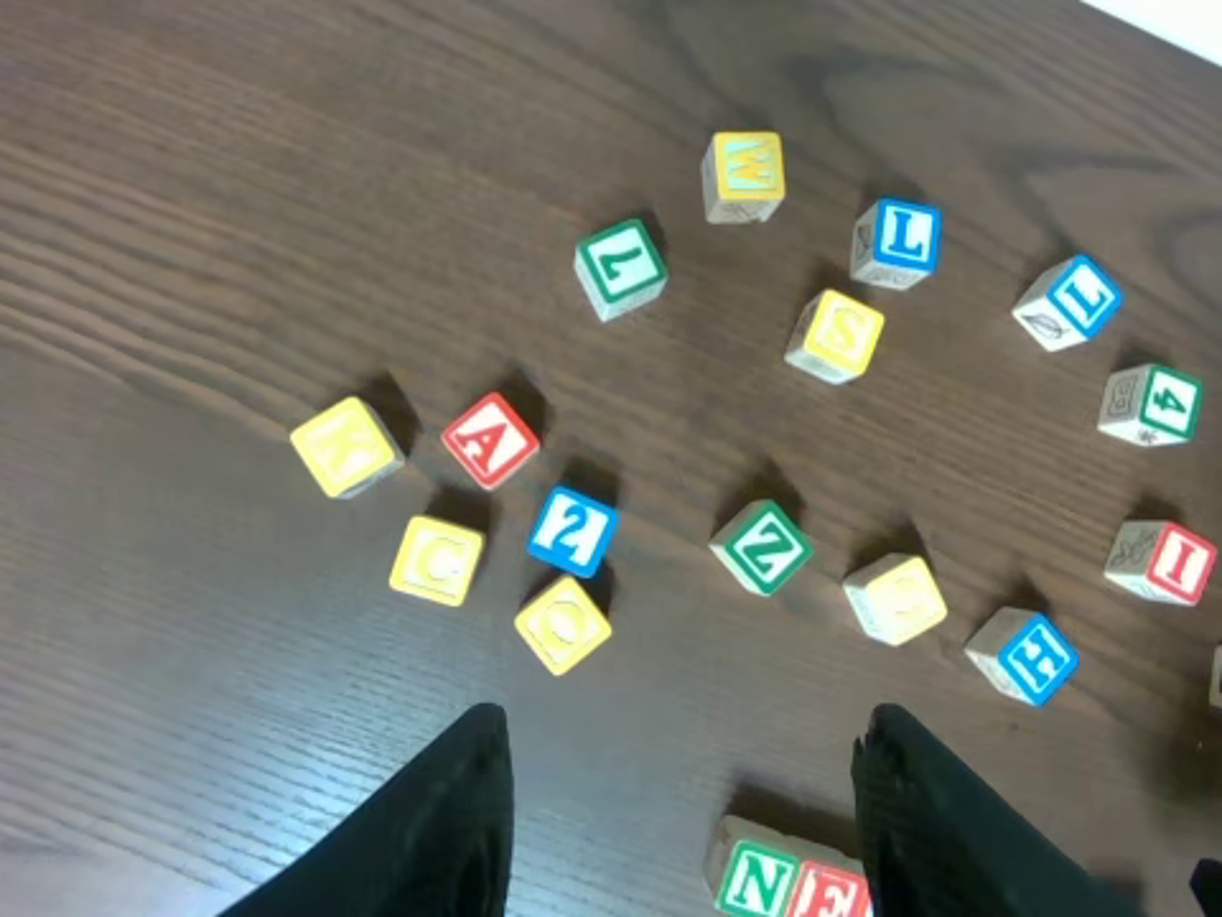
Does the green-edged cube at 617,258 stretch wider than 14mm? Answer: Yes
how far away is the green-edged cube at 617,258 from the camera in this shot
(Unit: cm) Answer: 35cm
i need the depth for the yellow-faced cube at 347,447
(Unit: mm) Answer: 326mm
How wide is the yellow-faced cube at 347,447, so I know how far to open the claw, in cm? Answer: 3cm
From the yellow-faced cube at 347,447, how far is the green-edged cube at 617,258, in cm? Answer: 13cm
